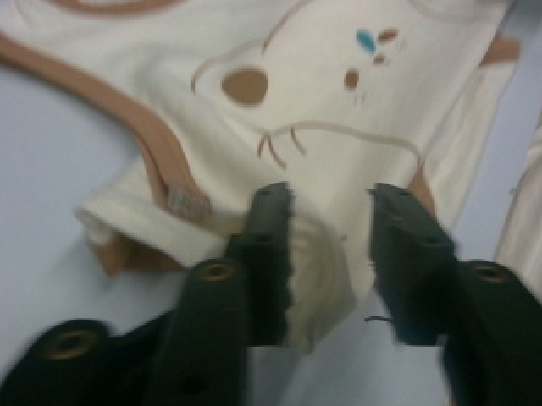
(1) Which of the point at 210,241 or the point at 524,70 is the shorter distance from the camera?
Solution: point at 210,241
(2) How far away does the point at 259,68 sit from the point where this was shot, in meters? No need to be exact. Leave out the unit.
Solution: 0.18
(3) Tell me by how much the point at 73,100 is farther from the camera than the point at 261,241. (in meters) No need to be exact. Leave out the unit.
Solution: 0.09
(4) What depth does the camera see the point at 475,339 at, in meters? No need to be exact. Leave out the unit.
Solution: 0.05
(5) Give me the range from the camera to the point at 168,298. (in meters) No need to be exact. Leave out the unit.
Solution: 0.13
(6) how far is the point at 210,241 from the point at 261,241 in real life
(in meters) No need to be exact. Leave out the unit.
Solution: 0.04
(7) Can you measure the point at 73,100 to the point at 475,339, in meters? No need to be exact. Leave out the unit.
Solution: 0.18
